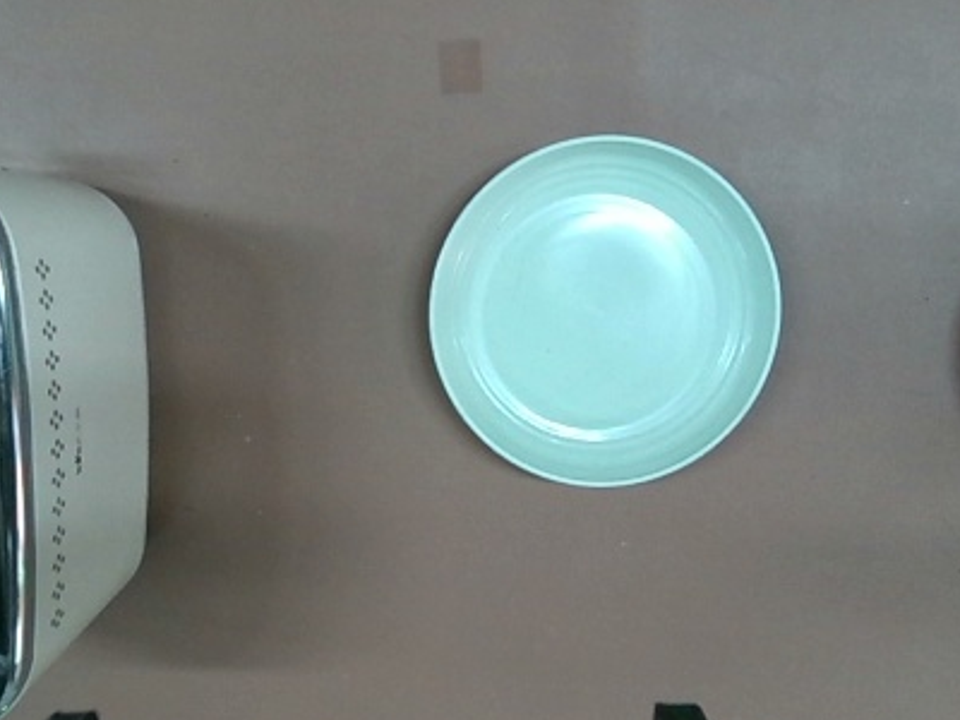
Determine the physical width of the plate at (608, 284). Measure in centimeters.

19.9 cm

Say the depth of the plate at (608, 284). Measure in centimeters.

54.1 cm

